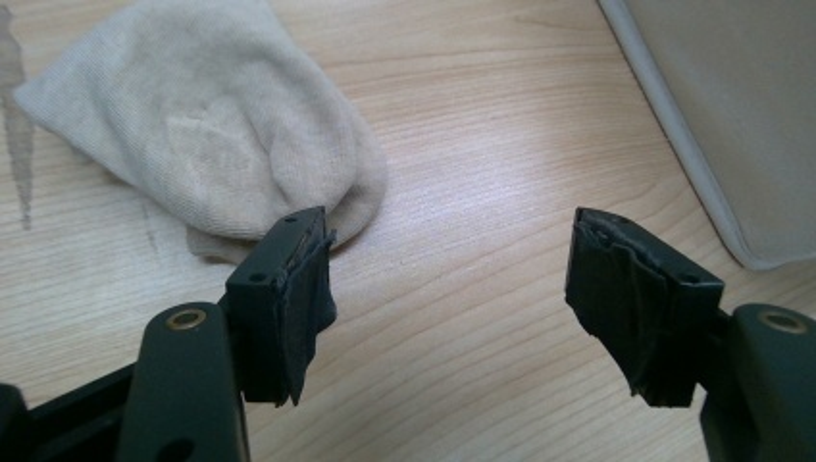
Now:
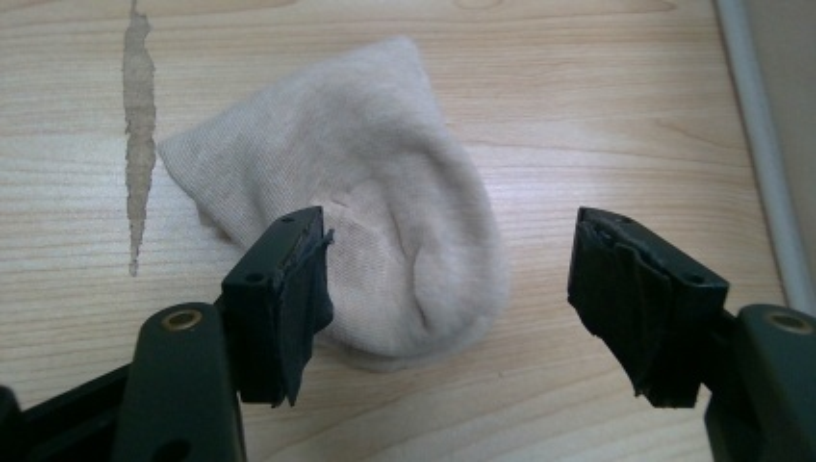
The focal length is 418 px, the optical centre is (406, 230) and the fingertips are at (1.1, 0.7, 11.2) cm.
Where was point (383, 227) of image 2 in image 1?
[244, 134]
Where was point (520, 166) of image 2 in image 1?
[387, 77]
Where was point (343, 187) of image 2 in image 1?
[199, 105]
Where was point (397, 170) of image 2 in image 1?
[244, 79]
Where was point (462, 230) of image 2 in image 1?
[316, 120]
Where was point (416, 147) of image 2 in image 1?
[254, 53]
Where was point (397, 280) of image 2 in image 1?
[262, 174]
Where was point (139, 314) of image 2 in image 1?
[36, 263]
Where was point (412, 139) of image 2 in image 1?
[248, 46]
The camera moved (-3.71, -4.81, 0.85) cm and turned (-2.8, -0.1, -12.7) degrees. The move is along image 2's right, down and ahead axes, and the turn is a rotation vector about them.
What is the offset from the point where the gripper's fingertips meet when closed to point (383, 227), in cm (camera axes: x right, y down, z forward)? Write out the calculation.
In image 1: (244, 134)
Lens distortion: small
With the camera's turn undone = (244, 134) rotated by (2.8, 0.1, 12.7) degrees = (270, 79)
Shift in y = 79 - 227 = -148 px
Pixels from centre = 79 - 230 = -151 px
Depth = (focal length · move down - pixels from centre · move ahead) / shift = (418 · (-4.81) - (-151) · 0.85) / (-148) = (-2010.58 - (-128.35)) / (-148) = -1882.23 / (-148) = 12.7 cm
Right of the camera = (x - centre x) · depth / focal length = (383 - 406) · 12.7 / 418 = -0.7 cm
Down from the camera = (y - centre y) · depth / focal length = (227 - 230) · 12.7 / 418 = -0.1 cm
Offset = (right, down, depth) - fingertips = (-0.7, -0.1, 12.7) - (1.1, 0.7, 11.2) = (-1.8, -0.8, 1.5) cm
If I closed now, would that point be between the fingertips? no
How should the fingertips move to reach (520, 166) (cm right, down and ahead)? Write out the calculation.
In image 1: (387, 77)
Lens distortion: small
With the camera's turn undone = (387, 77) rotated by (2.8, 0.1, 12.7) degrees = (424, 53)
Shift in y = 53 - 166 = -113 px
Pixels from centre = 53 - 230 = -177 px
Depth = (focal length · move down - pixels from centre · move ahead) / shift = (418 · (-4.81) - (-177) · 0.85) / (-113) = (-2010.58 - (-150.45)) / (-113) = -1860.13 / (-113) = 16.5 cm
Right of the camera = (x - centre x) · depth / focal length = (520 - 406) · 16.5 / 418 = 4.5 cm
Down from the camera = (y - centre y) · depth / focal length = (166 - 230) · 16.5 / 418 = -2.5 cm
Offset = (right, down, depth) - fingertips = (4.5, -2.5, 16.5) - (1.1, 0.7, 11.2) = (3.4, -3.2, 5.3) cm
If I closed now, would that point be between the fingertips? no
